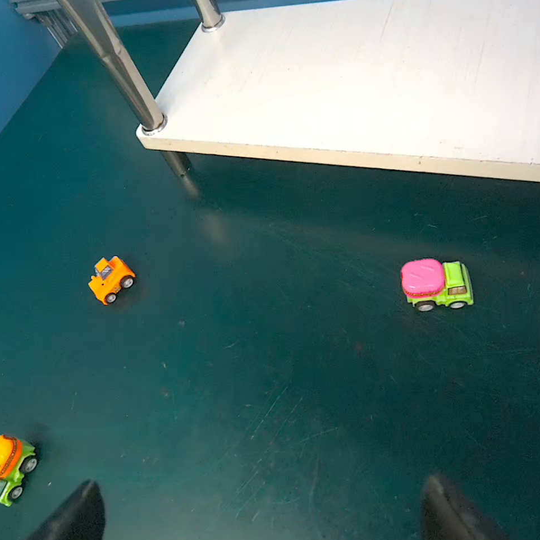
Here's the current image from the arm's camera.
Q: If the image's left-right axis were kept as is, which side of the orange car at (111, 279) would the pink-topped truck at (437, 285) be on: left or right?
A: right
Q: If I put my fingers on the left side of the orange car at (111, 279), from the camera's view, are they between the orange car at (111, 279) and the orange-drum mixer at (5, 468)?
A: yes
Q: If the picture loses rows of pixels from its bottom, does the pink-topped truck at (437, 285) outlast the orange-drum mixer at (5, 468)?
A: yes
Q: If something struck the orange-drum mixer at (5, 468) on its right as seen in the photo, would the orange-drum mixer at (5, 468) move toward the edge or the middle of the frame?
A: the edge
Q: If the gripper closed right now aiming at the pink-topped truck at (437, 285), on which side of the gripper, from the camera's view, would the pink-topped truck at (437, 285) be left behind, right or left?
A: right
